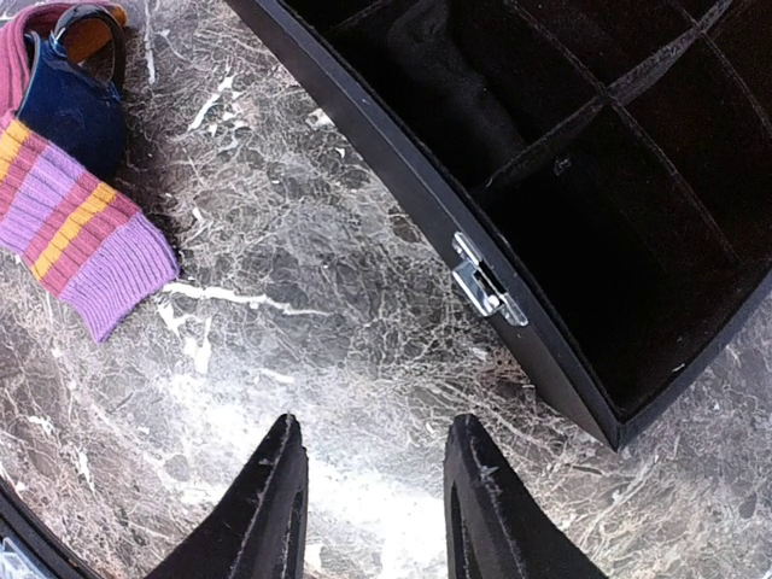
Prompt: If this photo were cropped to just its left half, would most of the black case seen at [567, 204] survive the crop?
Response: No

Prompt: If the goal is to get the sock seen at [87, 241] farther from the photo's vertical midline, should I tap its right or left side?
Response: Right

